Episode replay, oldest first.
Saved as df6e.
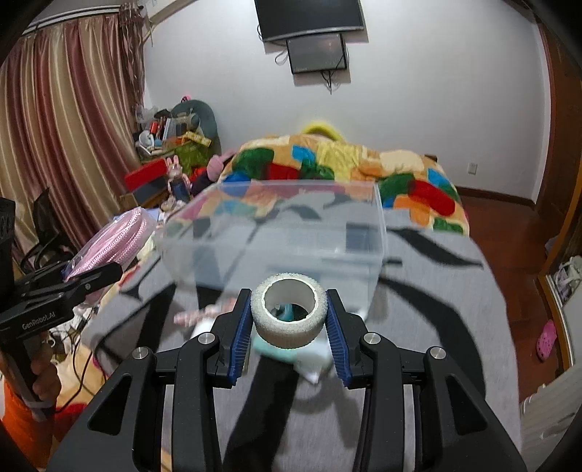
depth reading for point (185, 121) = 1.58 meters.
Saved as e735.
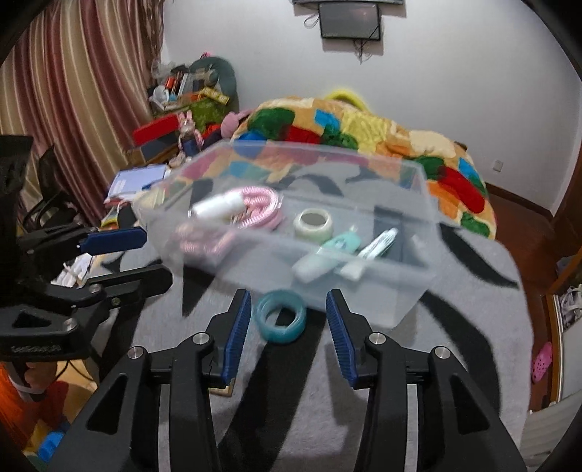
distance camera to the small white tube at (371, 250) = 0.20 meters.
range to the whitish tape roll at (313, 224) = 0.23 meters.
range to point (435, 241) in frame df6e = 0.28 meters.
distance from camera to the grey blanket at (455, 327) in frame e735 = 0.14 meters.
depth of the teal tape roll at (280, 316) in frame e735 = 0.17 meters.
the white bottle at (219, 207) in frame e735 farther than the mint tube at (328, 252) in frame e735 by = 0.07 meters.
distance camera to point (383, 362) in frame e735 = 0.06 meters.
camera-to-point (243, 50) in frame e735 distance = 1.27 meters.
